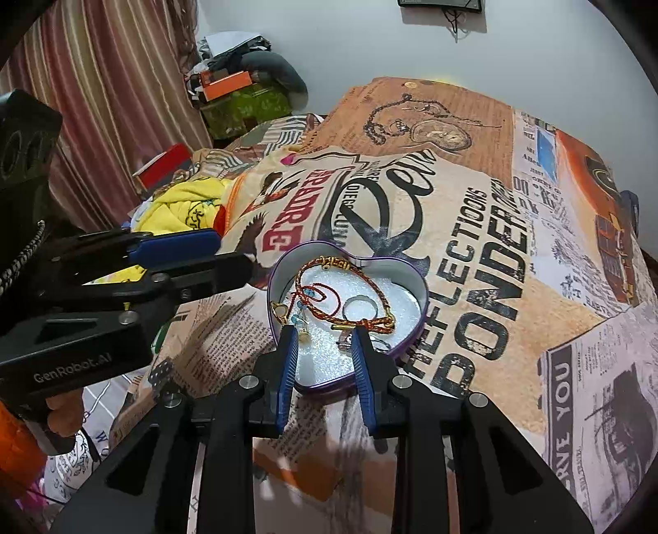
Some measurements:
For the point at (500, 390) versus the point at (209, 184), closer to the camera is the point at (500, 390).
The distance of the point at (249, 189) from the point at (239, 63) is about 1279 millimetres.
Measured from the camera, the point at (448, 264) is 177 millimetres away.
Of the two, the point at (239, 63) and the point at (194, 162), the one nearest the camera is the point at (194, 162).
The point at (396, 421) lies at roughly 64 millimetres from the camera.
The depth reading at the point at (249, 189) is 433 millimetres.
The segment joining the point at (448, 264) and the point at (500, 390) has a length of 102 millimetres.
